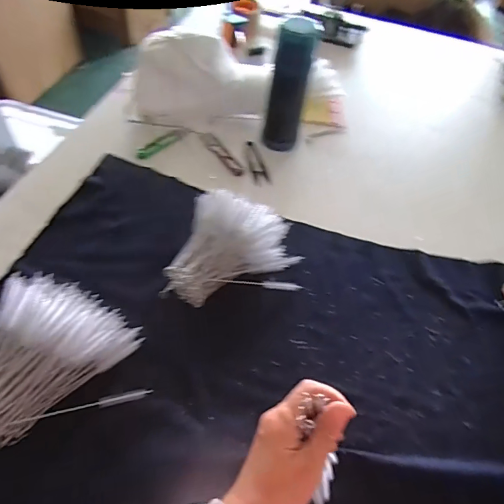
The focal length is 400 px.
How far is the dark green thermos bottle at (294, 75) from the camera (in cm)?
66.2
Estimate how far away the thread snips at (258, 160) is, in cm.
69.6
